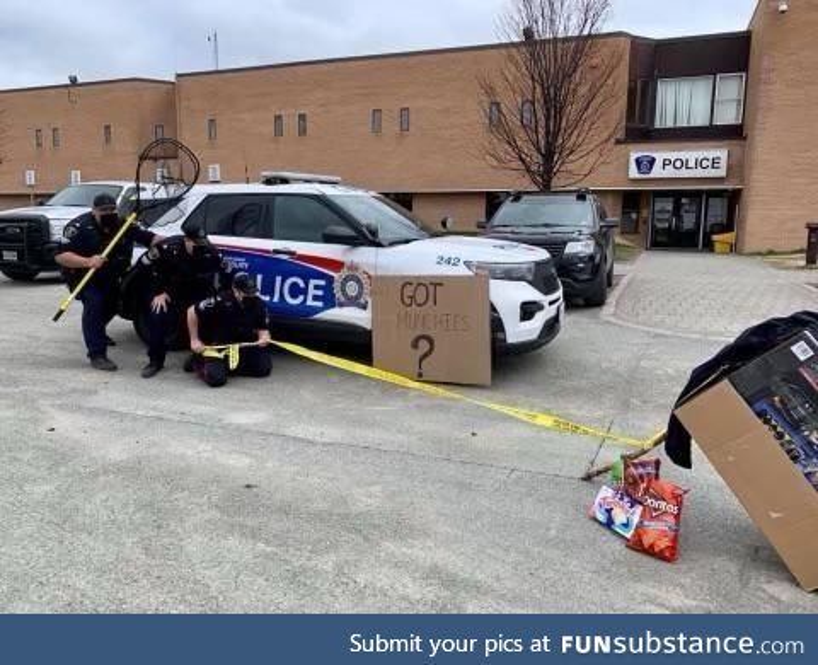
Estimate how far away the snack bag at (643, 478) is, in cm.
374.2
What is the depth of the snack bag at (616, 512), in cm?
376.2
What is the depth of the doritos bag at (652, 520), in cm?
360.4
